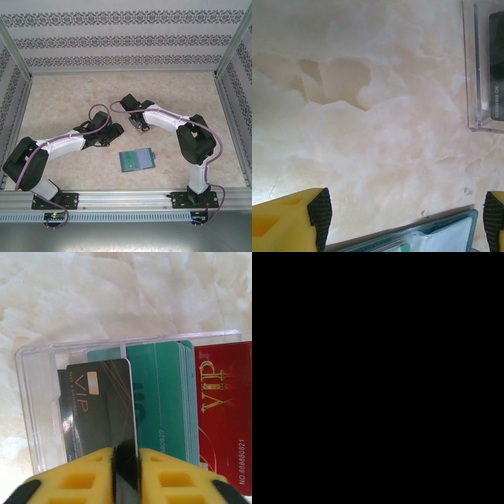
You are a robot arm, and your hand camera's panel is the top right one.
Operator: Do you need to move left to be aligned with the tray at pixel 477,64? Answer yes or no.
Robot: no
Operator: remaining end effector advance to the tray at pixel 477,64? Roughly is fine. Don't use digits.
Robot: thirteen centimetres
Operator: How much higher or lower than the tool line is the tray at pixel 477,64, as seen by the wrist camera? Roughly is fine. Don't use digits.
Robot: one centimetre up
